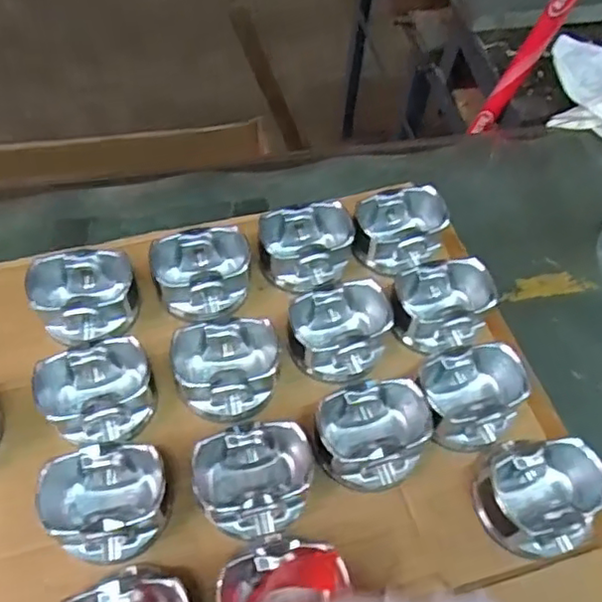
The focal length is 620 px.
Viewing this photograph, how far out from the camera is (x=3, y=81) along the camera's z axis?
206.0 centimetres

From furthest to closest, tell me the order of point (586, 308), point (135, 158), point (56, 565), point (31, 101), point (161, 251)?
point (31, 101)
point (135, 158)
point (586, 308)
point (161, 251)
point (56, 565)

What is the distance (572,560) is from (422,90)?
2.507 feet

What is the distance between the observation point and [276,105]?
95.5 centimetres

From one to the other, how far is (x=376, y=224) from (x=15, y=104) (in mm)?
1966

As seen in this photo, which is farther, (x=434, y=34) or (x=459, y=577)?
(x=434, y=34)

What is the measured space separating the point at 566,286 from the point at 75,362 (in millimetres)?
430

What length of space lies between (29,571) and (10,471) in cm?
6.5

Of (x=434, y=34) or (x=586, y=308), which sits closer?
(x=586, y=308)

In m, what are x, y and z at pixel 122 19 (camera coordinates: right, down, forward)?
(-0.627, -0.991, 2.186)

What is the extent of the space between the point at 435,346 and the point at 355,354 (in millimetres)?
64

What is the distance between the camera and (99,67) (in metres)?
2.181

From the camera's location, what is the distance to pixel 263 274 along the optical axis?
485 mm

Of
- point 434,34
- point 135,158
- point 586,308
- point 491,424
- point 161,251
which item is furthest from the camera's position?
point 135,158

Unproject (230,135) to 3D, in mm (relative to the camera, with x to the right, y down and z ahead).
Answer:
(-122, -288, 1082)

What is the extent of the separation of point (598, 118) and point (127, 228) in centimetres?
50.9

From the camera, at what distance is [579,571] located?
0.384 meters

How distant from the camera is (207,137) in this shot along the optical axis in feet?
3.569

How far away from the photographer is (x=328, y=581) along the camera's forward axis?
0.357 meters

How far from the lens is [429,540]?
390 millimetres

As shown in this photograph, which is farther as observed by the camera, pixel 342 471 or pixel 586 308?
pixel 586 308

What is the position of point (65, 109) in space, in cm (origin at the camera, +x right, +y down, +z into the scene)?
(-81.6, -66.1, 214.8)

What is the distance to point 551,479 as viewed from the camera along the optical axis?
40.4cm
